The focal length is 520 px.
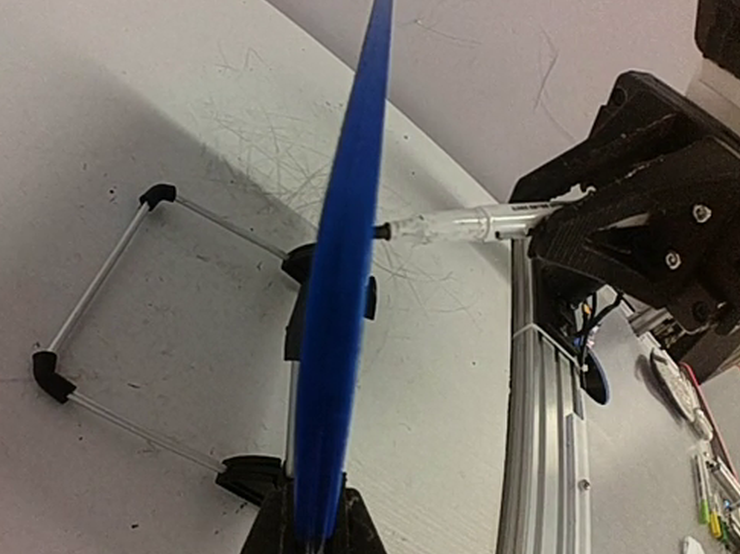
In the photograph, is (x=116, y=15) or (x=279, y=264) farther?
(x=116, y=15)

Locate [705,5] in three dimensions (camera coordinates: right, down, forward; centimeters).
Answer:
(12.0, -9.0, 13.7)

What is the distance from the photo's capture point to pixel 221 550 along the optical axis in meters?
0.211

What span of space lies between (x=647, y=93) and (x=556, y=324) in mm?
431

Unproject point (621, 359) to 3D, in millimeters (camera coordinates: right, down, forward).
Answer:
(376, 126, 708)

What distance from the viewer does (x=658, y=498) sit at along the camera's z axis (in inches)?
21.19

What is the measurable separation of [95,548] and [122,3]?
1.558ft

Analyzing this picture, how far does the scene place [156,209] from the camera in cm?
30.7

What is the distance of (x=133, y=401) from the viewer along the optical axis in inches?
8.90

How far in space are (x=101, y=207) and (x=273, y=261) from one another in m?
0.123

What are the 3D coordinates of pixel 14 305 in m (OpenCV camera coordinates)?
(-0.169, 0.016, 0.207)

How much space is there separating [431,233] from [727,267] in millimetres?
126

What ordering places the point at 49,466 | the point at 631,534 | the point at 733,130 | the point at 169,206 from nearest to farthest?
the point at 733,130 → the point at 49,466 → the point at 169,206 → the point at 631,534

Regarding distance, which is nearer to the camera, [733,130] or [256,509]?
[733,130]

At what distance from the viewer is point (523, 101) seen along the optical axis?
2.279ft

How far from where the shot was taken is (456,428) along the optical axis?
0.380 meters

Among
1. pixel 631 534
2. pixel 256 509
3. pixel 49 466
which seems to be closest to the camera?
pixel 49 466

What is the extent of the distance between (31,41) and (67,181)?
150 mm

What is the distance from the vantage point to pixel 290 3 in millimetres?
686

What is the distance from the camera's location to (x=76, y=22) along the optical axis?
0.356 m

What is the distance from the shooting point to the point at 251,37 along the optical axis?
1.805 ft

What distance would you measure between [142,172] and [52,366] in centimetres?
15.9

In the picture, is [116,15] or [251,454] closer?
[251,454]
